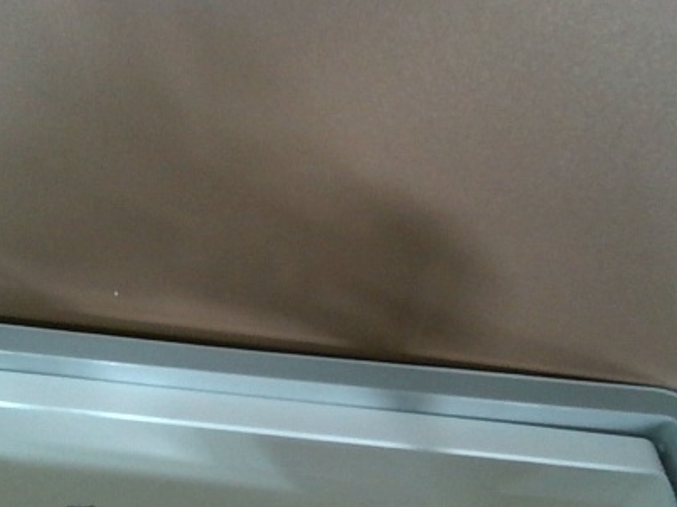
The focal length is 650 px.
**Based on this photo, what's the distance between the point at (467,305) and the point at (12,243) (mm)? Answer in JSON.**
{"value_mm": 128}

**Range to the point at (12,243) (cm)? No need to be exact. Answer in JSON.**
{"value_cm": 18}

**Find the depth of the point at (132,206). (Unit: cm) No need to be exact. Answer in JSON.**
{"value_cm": 17}

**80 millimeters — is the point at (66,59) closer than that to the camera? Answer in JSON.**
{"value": false}

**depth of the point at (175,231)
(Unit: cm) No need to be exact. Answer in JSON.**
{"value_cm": 17}

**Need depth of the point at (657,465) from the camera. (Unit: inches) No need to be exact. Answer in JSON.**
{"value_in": 7}

